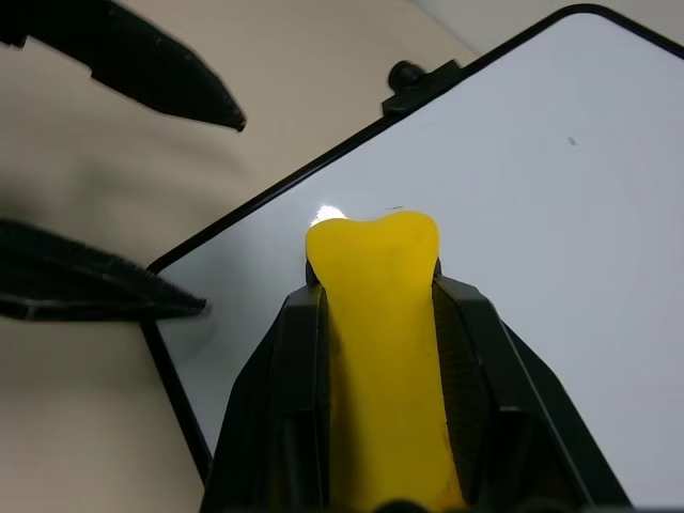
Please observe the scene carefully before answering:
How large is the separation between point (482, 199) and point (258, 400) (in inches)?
3.59

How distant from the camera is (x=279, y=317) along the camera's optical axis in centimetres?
8.5

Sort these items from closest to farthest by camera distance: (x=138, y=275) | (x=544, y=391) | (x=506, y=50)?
(x=544, y=391), (x=138, y=275), (x=506, y=50)

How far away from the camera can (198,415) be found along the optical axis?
0.107m

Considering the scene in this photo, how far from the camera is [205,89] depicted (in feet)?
0.468

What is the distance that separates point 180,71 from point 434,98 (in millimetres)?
86

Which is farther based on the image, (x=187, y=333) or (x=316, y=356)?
(x=187, y=333)

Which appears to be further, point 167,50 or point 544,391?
point 167,50

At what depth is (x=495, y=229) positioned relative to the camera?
0.397 ft

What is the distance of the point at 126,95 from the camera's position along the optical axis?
144 mm

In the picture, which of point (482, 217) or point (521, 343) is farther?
point (482, 217)

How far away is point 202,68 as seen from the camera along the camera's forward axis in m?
0.141

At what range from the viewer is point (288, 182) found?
0.137 metres

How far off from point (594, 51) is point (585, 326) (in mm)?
100

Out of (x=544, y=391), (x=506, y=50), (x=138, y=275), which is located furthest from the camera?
(x=506, y=50)

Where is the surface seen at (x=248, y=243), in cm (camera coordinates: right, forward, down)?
(-2.7, 12.9, -0.4)

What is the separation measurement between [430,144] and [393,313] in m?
0.067

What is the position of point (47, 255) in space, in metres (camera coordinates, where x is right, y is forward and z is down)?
(-0.063, 0.091, 0.000)

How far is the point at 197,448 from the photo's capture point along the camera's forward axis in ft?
0.342

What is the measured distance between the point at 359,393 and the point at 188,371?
50 millimetres

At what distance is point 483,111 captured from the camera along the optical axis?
14.0 centimetres

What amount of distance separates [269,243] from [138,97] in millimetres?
72

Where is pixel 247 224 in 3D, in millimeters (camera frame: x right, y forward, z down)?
(-28, 132, -10)
